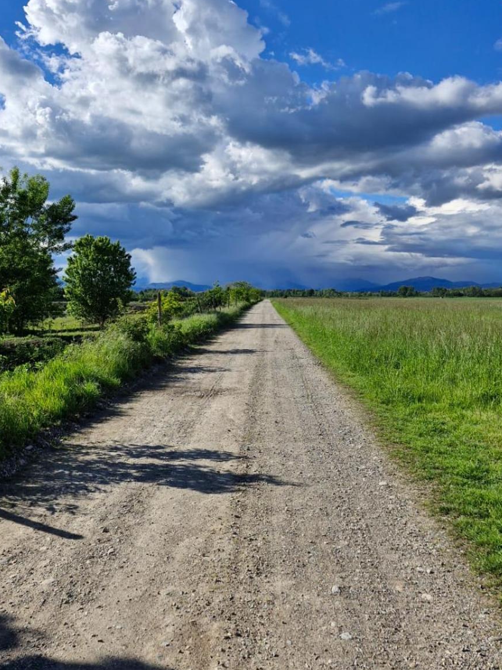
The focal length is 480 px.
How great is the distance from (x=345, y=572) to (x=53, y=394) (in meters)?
6.23

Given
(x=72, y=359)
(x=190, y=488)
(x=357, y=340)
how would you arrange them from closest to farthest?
(x=190, y=488) < (x=72, y=359) < (x=357, y=340)

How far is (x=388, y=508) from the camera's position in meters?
5.10

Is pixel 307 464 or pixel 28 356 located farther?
pixel 28 356

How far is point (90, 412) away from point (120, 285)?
849 inches

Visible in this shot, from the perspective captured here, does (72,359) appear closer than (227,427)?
No

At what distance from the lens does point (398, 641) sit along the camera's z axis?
3146 millimetres

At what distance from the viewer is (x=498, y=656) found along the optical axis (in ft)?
9.97

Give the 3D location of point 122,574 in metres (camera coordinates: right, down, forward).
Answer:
(-1.00, 1.84, 3.77)

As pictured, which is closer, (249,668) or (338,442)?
(249,668)

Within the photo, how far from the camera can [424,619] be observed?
3.36 m

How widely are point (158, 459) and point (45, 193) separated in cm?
3465

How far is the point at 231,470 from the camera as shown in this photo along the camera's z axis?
241 inches

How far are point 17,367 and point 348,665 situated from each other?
9313 millimetres

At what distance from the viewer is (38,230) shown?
36.2 m

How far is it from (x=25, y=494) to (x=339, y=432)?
471cm

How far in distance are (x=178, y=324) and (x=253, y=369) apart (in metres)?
10.2

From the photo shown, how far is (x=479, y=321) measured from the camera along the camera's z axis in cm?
2183

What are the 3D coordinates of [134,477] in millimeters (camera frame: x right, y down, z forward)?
(-1403, 1706, 5795)

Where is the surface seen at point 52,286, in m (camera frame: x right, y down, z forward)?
(-12.98, -3.15, 30.73)

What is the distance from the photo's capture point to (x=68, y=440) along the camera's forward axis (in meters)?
7.31

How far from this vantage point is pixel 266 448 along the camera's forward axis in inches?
277

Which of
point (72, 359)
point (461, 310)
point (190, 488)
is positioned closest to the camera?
point (190, 488)
